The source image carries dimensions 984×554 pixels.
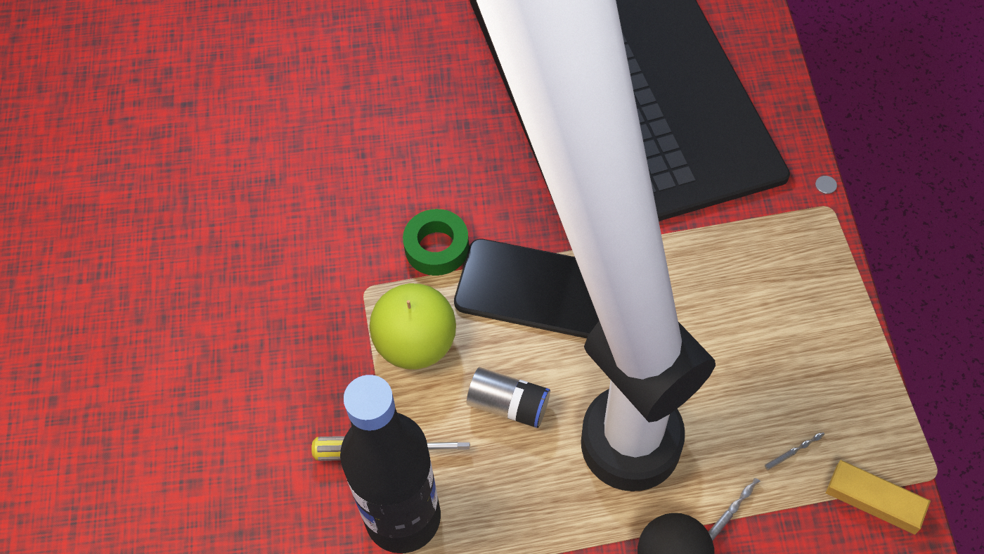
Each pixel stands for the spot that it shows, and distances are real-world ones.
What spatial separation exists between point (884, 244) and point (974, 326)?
0.660 feet

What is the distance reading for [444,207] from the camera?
1.058 metres

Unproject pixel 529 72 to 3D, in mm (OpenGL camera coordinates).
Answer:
(13, 73, -414)

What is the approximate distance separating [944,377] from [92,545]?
1426 mm

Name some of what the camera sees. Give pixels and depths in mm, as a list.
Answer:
- coin (826,184): 1058 mm
- phone (525,288): 1004 mm

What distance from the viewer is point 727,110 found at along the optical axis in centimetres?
108.9

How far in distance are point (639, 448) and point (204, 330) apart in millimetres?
387

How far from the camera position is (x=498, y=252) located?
3.356 feet

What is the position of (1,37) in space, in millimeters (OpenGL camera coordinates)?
(-493, 241, -1172)

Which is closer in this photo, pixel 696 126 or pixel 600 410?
pixel 600 410

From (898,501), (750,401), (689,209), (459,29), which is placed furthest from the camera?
(459,29)

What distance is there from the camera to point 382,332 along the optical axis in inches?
36.80

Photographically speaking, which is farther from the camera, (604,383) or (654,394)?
(604,383)

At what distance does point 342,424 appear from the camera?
95.7 centimetres

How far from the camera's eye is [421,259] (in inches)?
39.70

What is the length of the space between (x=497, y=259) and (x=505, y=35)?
2.058 feet

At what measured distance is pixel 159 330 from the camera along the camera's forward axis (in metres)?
1.004

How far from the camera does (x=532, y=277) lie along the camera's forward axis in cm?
100.9
